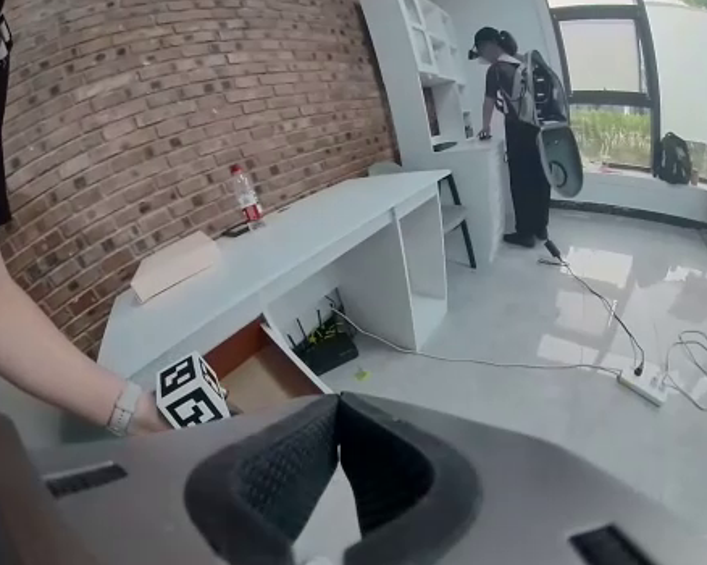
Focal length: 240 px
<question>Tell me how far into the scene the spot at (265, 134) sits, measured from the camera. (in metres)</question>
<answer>Roughly 0.915 m</answer>
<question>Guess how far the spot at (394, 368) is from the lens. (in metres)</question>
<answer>Roughly 1.058 m</answer>
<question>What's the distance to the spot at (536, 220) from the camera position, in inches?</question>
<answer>Roughly 60.3 in</answer>
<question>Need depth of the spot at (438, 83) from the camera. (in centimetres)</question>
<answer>Roughly 151.4 cm</answer>
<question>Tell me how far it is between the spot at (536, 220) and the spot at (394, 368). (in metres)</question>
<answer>Roughly 1.498 m</answer>
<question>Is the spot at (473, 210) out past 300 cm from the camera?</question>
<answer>No</answer>
